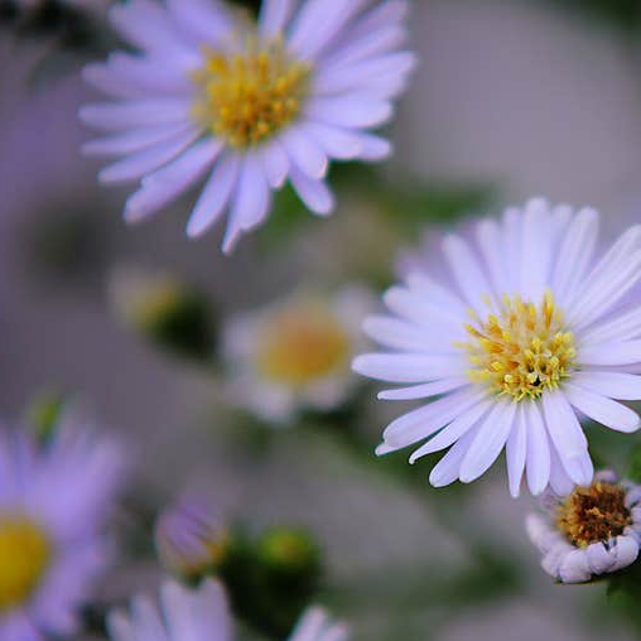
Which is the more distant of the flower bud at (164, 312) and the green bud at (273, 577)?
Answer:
The flower bud.
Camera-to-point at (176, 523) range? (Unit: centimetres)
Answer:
12.2 centimeters.
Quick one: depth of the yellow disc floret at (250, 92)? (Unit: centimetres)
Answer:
12.0 centimeters.
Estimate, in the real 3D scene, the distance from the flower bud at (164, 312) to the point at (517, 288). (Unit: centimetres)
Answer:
4.8 centimeters.
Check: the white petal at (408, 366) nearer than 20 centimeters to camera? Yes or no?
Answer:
Yes.
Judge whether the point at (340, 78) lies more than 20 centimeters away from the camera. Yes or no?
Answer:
No.
